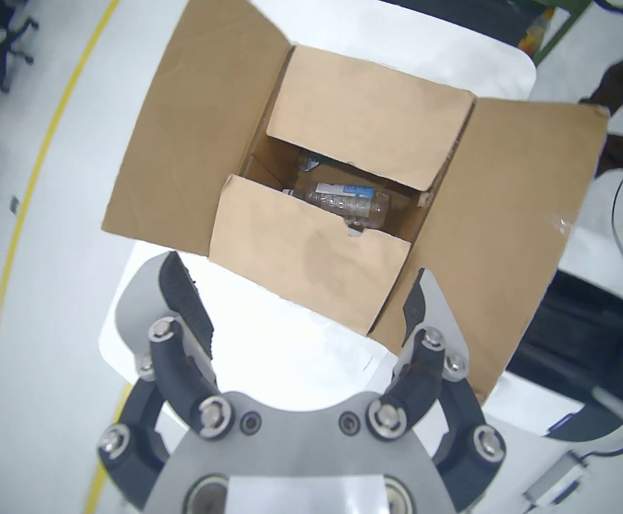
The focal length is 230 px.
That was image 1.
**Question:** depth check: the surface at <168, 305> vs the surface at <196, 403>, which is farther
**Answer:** That would be the surface at <168, 305>.

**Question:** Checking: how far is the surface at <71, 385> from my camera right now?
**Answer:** Looks like 54.4 inches.

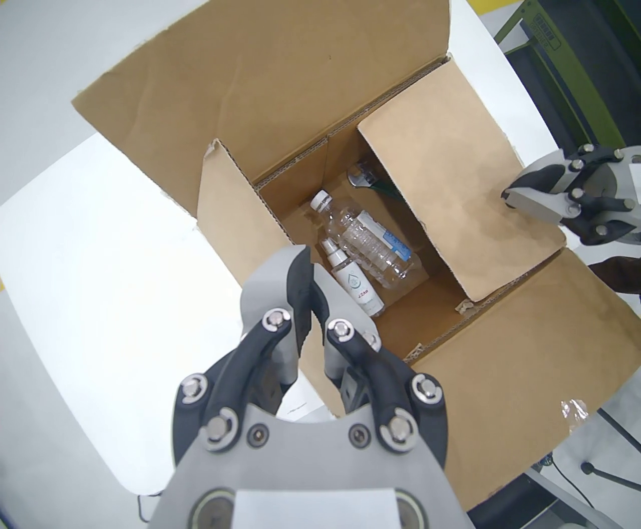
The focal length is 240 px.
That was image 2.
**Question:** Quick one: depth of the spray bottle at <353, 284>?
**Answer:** Around 13.9 inches.

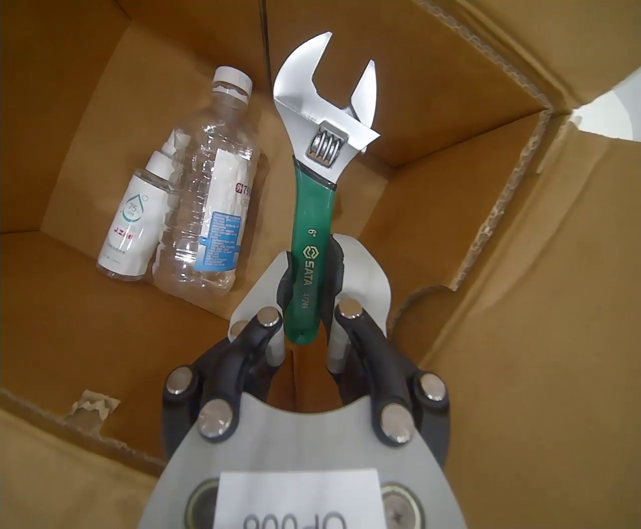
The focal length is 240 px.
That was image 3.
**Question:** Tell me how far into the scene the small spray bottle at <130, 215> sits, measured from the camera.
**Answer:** Its depth is about 7.6 inches.

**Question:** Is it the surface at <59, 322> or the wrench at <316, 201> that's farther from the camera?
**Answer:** That's the surface at <59, 322>.

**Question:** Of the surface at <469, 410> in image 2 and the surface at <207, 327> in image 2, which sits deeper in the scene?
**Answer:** The farther one is the surface at <207, 327> in image 2.

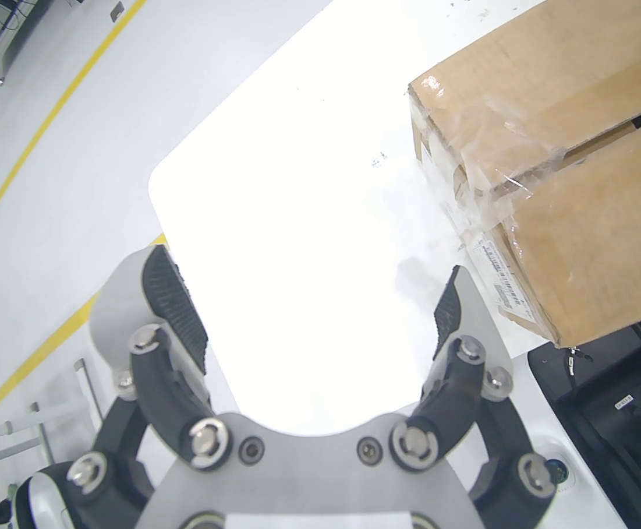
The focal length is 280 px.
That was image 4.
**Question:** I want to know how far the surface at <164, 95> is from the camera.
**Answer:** Roughly 54.3 inches from the viewpoint.

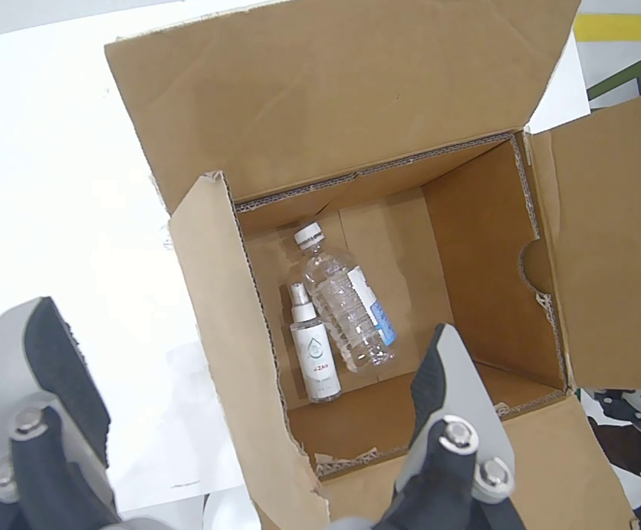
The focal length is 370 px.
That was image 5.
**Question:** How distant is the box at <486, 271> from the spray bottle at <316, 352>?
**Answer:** Roughly 7.9 inches.

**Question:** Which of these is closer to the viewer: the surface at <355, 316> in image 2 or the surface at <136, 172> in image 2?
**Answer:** The nearer one is the surface at <355, 316> in image 2.

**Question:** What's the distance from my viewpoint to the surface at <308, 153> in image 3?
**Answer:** Roughly 3.9 inches.

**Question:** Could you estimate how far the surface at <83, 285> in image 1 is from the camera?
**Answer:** About 53.6 inches from the camera.

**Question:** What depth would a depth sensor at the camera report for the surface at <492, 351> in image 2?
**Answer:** Maybe 8.5 inches.

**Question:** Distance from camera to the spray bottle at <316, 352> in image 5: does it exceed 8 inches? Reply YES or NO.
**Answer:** YES.

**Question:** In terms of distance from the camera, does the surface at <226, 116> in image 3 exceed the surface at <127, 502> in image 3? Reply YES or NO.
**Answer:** YES.

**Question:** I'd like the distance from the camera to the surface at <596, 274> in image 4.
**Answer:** Roughly 7.2 inches.

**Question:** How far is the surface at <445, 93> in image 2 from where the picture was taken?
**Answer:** About 9.1 inches.

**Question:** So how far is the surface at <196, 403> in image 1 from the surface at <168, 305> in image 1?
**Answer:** approx 1.6 inches

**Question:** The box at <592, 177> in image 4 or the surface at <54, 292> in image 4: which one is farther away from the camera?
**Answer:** The surface at <54, 292> in image 4 lies farther out.

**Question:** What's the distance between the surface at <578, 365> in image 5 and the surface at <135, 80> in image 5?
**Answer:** Roughly 16.3 inches in a straight line.

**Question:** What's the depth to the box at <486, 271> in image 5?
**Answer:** Estimated at 16.7 inches.

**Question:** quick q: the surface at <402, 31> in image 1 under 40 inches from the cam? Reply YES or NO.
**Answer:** YES.

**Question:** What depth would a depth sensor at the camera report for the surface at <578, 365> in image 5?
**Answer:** Roughly 13.9 inches from the viewpoint.

